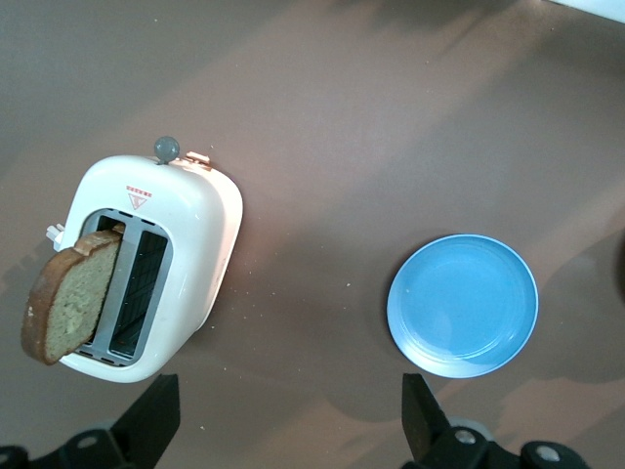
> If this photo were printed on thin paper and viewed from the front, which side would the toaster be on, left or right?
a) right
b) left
b
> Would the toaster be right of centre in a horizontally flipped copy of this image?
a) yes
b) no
a
